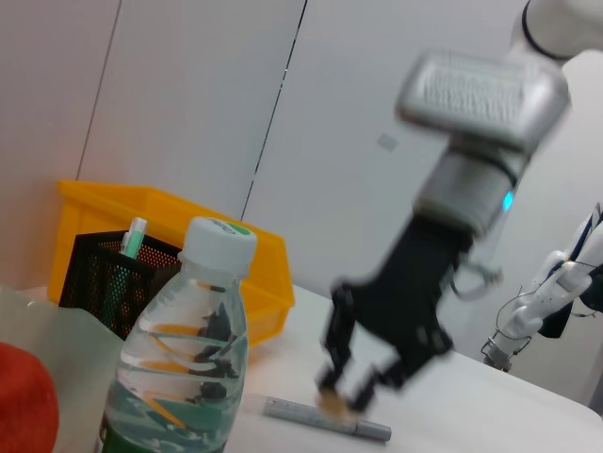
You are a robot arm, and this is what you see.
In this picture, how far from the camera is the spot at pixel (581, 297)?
185.9 centimetres

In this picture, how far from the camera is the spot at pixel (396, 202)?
88.0 centimetres

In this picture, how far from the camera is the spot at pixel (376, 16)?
86.9 centimetres

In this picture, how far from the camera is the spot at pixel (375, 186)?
88.9 centimetres

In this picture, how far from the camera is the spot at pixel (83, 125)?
57.5 centimetres

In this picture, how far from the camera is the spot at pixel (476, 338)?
240.2 centimetres

